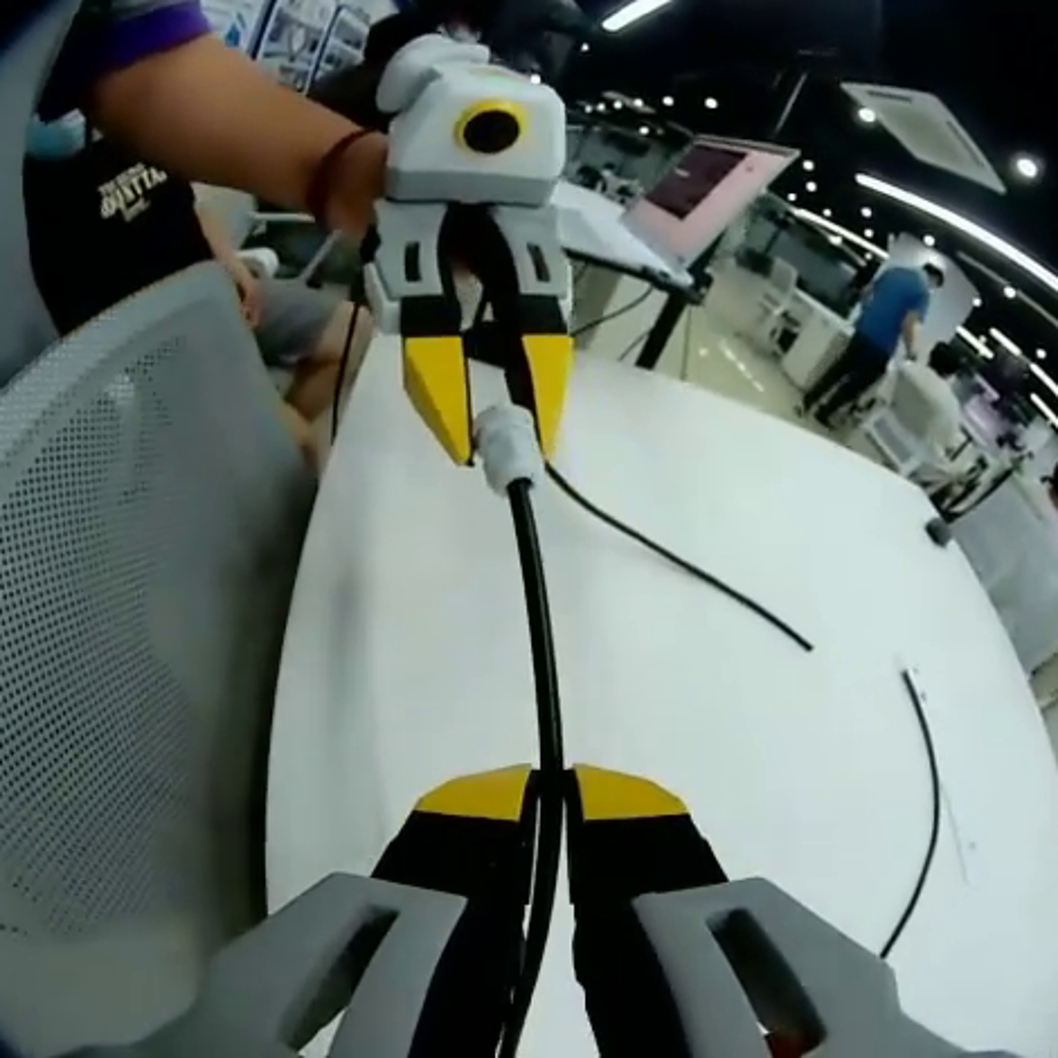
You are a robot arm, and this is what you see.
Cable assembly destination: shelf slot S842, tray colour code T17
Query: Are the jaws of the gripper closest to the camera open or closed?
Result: They are closed around a black cable.
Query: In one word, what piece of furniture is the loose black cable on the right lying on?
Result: Table
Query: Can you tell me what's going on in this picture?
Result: Two yellow-tipped grippers are working over a white table, the near one holding a black cable and the far one holding a pale fitting at the cable's end. Someone's arm reaches in behind the far gripper, and a grey mesh chair stands on the left. In the background is a dark-ceilinged office with lights, desks and other people.
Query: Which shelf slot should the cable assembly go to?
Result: Slot S842
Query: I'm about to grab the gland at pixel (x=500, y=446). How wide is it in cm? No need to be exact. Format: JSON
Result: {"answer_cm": 2}
